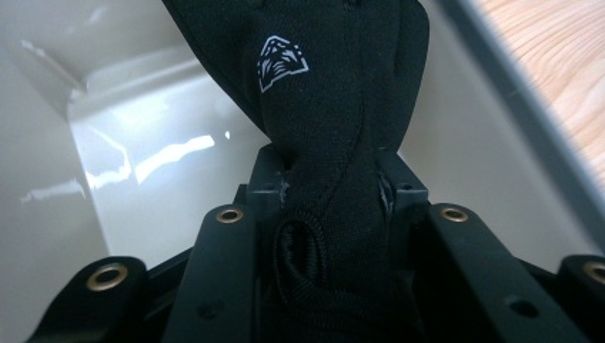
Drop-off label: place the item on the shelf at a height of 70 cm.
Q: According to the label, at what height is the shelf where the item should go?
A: The label says the shelf is at a height of 70 cm.
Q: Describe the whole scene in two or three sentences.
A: A black fabric item with a small white printed mark is between the dark jaws of a gripper. Behind it is a glossy, pale container-like surface with bright reflections and a dark edge. A light wood-grain surface shows in the top right corner.
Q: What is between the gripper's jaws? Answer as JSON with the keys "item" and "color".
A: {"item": "fabric item", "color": "black"}
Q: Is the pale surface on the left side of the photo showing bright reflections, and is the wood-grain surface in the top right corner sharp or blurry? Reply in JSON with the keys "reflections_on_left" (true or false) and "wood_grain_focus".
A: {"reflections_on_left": true, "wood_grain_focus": "blurry"}
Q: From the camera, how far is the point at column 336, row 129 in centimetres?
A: 8.8 cm from the camera.
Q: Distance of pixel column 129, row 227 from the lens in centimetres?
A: I'd say 16.8 cm.
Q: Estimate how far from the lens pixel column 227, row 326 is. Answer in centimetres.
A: It's 4.7 cm away.
